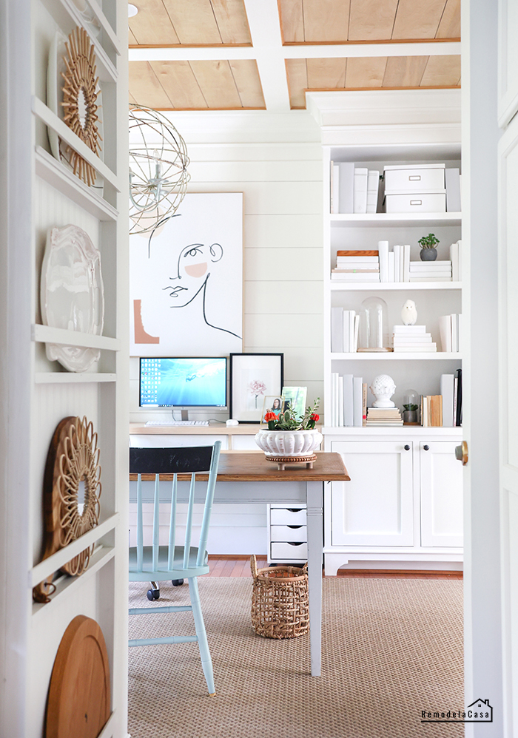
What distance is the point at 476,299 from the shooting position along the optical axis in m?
1.65

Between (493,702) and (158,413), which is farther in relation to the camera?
(158,413)

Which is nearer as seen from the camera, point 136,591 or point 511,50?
point 511,50

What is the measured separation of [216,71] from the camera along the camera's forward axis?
3.48 m

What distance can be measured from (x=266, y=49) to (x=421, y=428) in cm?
221

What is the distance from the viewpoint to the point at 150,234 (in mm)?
4121

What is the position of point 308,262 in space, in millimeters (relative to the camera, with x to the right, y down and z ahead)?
(331, -708, 4133)

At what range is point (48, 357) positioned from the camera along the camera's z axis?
1.13m

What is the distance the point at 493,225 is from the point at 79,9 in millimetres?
1113

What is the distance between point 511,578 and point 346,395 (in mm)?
2210

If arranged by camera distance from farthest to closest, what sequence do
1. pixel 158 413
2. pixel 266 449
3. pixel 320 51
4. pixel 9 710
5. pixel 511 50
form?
pixel 158 413, pixel 320 51, pixel 266 449, pixel 511 50, pixel 9 710

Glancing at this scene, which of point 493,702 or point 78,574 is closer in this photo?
point 78,574

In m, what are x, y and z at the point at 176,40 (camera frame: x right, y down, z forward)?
(-0.42, -1.66, 3.15)

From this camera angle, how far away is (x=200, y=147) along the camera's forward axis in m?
4.15

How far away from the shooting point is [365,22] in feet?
9.71

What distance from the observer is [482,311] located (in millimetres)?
1642

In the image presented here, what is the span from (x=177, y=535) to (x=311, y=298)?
1750 mm

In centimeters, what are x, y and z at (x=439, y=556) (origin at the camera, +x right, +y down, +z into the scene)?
(104, 108, 359)

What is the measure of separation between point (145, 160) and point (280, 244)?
1.14 metres

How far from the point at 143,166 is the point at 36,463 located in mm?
3528

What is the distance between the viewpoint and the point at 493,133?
1.64 metres

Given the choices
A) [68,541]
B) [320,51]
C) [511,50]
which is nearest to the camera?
[68,541]

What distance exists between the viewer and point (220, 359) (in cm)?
405
